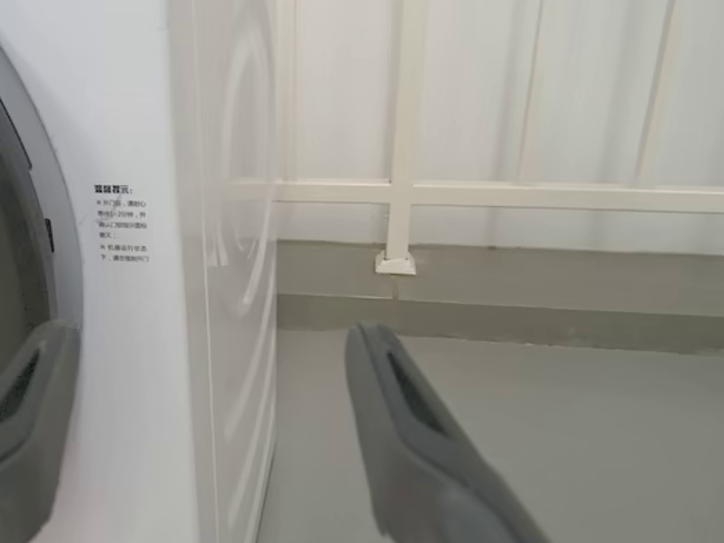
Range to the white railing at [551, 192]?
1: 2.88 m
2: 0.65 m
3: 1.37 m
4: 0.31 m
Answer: 3: 1.37 m
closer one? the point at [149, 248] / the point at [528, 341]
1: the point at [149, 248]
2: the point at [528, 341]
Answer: 1: the point at [149, 248]
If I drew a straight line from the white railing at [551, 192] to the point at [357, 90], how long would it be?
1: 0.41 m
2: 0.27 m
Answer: 1: 0.41 m
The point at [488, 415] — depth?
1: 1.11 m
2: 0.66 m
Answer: 1: 1.11 m
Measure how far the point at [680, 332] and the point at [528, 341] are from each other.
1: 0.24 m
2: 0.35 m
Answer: 1: 0.24 m
